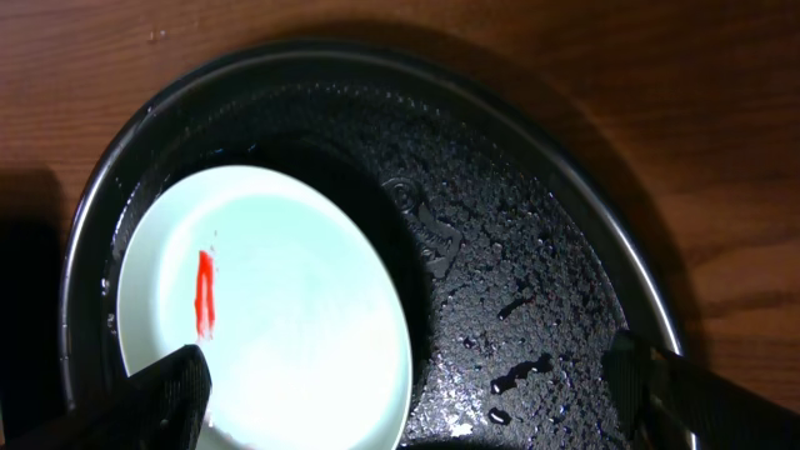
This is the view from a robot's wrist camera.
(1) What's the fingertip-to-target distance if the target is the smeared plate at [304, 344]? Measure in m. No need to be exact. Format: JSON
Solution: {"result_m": 0.14}
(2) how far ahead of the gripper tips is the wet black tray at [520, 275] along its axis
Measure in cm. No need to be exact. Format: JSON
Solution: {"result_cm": 8}
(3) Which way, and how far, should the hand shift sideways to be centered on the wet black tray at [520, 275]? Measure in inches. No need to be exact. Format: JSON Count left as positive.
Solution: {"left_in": -2}
